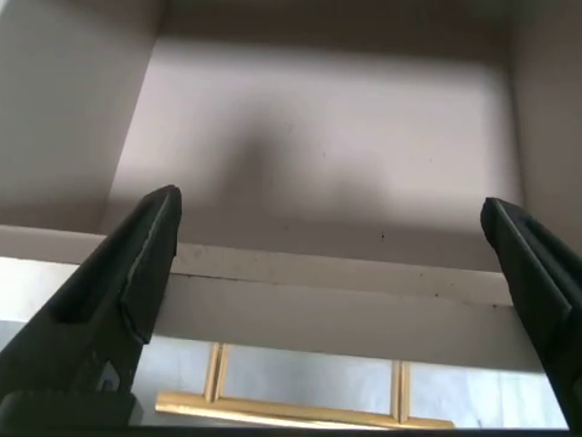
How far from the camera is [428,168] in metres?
0.314

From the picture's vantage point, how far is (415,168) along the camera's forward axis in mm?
314

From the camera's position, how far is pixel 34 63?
0.711 feet

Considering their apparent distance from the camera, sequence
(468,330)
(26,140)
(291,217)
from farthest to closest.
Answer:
(291,217) > (26,140) > (468,330)

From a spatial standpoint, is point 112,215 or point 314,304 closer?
point 314,304

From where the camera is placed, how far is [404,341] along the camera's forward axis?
12.7cm

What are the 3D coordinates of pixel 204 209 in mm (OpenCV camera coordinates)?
(-65, -7, 301)

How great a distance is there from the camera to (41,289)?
0.434ft

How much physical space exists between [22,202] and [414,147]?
0.271 meters

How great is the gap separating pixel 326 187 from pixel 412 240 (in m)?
0.076

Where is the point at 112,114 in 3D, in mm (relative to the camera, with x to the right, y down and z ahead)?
(-133, -77, 300)

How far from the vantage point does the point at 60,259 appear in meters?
0.134

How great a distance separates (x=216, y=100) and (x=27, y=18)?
0.153m

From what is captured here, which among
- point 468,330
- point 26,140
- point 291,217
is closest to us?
point 468,330

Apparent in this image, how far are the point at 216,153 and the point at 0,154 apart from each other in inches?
5.98

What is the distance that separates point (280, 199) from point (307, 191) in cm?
2.2

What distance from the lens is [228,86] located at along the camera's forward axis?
1.178 feet

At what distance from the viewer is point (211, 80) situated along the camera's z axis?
35.8cm

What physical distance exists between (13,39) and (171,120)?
13.9 cm

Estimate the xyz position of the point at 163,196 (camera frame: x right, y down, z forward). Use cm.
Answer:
(-4.1, -0.7, 12.9)

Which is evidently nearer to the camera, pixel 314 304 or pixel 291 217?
pixel 314 304

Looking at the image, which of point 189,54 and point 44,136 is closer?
point 44,136

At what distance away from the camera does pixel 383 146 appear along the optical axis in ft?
1.062
